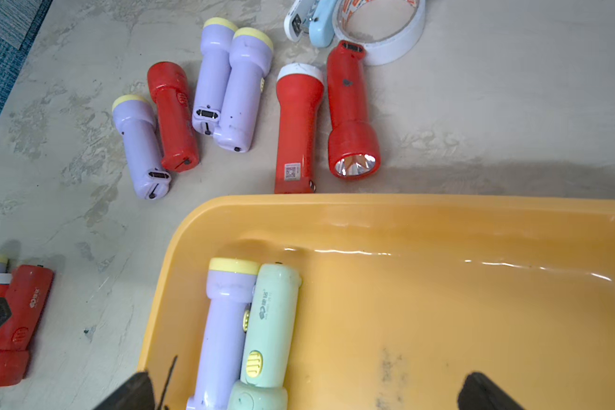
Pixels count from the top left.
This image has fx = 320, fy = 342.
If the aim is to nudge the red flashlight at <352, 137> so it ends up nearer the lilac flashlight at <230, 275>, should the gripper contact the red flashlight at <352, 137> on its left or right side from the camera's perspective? right
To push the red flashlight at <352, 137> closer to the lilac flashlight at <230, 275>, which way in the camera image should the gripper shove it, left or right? left
